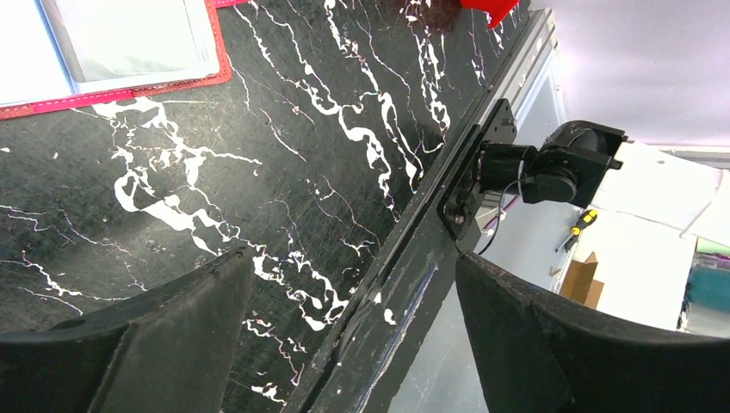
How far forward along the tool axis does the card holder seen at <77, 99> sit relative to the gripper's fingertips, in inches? 2.9 in.
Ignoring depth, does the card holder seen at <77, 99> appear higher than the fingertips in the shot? Yes.
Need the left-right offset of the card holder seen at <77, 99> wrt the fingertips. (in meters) Left 0.135 m.
